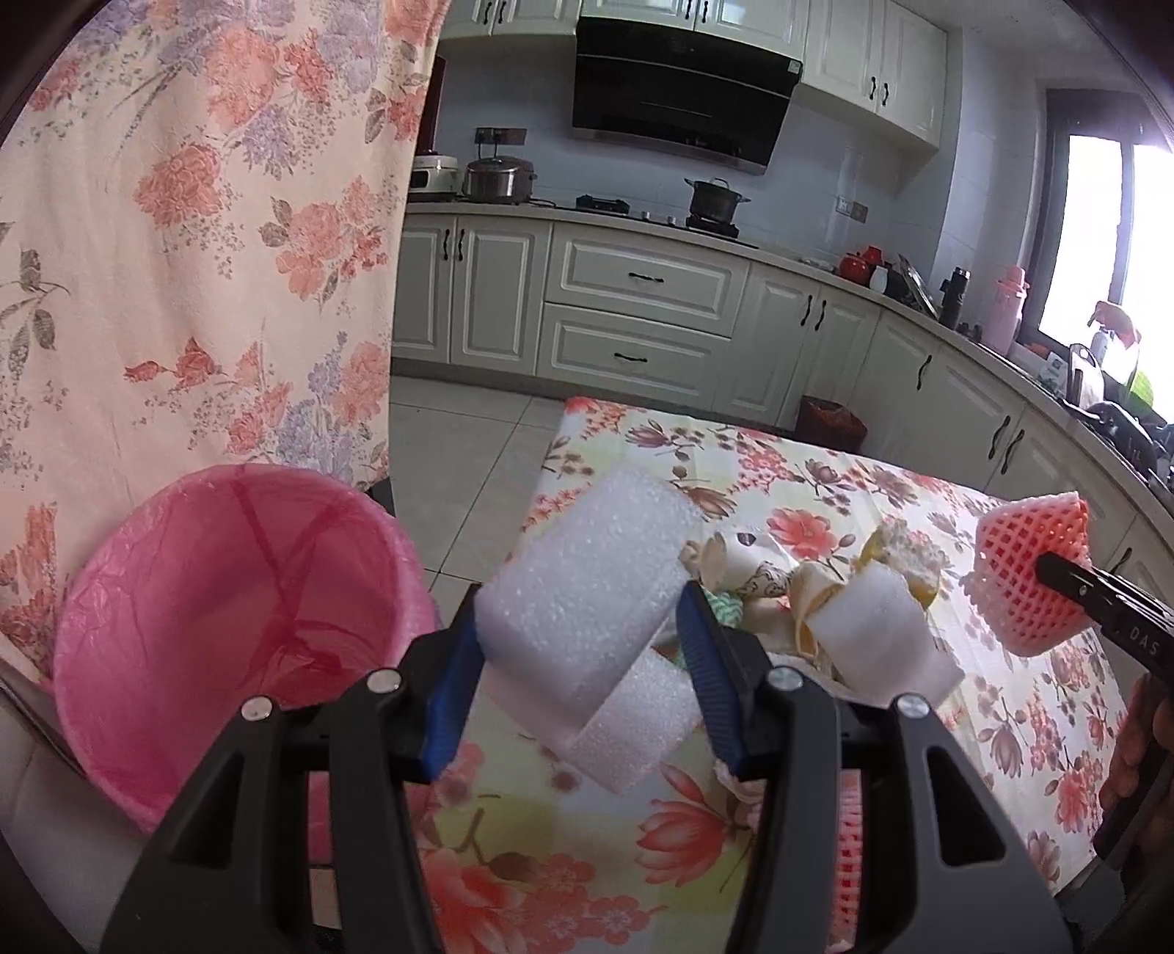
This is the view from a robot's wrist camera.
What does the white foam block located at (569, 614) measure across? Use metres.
0.040m
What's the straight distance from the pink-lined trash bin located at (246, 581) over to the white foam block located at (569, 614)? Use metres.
0.318m
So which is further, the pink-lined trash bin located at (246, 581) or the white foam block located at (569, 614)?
the pink-lined trash bin
